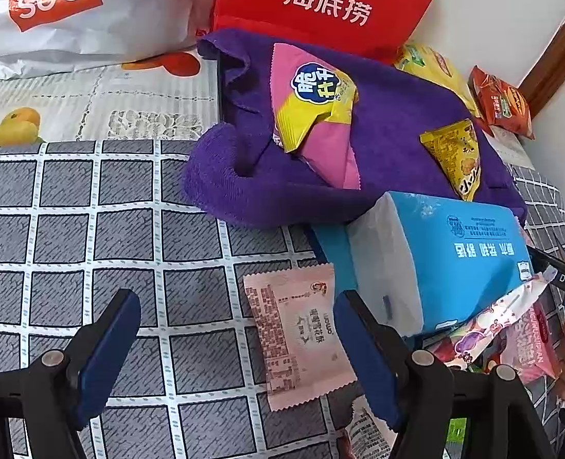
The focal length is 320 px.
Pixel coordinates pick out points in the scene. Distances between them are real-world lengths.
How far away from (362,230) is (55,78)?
12.18 inches

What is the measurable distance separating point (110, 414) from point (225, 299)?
3.69 inches

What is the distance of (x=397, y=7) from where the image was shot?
26.9 cm

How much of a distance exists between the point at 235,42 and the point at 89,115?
0.500 ft

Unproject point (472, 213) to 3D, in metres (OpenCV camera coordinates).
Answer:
(0.139, -0.009, 0.199)

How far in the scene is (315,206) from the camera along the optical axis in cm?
19.7

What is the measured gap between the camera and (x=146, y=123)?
0.748 feet

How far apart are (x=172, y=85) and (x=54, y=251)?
0.186 metres

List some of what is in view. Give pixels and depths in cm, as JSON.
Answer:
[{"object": "blue tissue pack", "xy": [448, 260], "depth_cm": 17.0}, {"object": "grid-pattern cloth", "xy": [36, 240], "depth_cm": 15.1}, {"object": "pale pink snack packet", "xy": [297, 342], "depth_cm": 16.5}, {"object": "pink-yellow packet", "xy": [315, 110], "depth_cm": 20.5}]

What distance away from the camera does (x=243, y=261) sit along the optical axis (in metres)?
0.193

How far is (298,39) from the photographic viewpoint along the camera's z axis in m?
0.301

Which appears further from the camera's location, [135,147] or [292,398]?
[135,147]

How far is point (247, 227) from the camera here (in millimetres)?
200

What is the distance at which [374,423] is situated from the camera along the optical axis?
0.487 feet

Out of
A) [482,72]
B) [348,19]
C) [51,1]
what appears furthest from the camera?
[482,72]

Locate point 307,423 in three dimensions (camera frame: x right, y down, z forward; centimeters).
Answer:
(1.8, 11.1, 15.7)

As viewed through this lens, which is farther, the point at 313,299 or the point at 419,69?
the point at 419,69

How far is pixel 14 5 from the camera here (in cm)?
14.3
